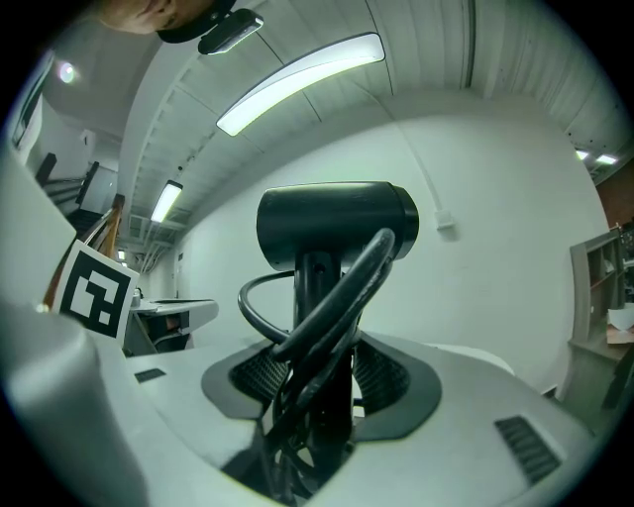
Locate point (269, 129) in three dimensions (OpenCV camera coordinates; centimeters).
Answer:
(-48.3, -125.7, 119.7)

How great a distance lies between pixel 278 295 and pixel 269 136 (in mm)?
1569

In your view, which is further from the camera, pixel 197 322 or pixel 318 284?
pixel 197 322

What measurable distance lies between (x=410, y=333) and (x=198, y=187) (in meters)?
2.802

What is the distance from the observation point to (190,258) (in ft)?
6.429

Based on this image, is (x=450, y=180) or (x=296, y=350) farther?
(x=450, y=180)

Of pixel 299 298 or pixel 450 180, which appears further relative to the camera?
pixel 450 180

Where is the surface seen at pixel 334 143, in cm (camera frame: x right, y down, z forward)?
(13.3, -92.2, 106.1)

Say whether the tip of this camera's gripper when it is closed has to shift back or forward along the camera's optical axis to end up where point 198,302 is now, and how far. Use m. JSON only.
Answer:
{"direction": "forward", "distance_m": 0.056}

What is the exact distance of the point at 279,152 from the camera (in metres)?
1.346

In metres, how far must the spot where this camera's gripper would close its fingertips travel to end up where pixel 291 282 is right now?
0.949

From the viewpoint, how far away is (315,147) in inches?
44.91

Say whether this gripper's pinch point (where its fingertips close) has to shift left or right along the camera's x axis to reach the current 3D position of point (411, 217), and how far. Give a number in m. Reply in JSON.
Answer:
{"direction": "right", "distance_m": 0.076}

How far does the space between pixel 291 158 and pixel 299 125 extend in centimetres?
40.6

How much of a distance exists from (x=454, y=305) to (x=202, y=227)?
282.6 centimetres

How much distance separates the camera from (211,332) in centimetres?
144.9

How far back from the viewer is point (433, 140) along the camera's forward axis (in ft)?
2.347

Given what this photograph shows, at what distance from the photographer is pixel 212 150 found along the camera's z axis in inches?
48.74

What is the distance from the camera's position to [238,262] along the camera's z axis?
4.395ft

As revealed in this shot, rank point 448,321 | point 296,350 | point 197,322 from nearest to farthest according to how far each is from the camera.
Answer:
point 296,350 → point 197,322 → point 448,321

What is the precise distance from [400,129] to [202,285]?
103.96 inches

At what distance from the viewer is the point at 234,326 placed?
1.273 meters

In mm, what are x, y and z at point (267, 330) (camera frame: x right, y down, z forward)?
(-29, 44, 78)

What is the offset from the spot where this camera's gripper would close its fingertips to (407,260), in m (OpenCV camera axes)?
(0.484, -0.019, 0.620)

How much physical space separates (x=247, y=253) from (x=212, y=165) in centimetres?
126.5

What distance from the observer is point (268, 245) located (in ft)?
0.340

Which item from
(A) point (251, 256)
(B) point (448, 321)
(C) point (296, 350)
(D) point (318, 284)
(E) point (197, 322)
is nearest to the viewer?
(C) point (296, 350)
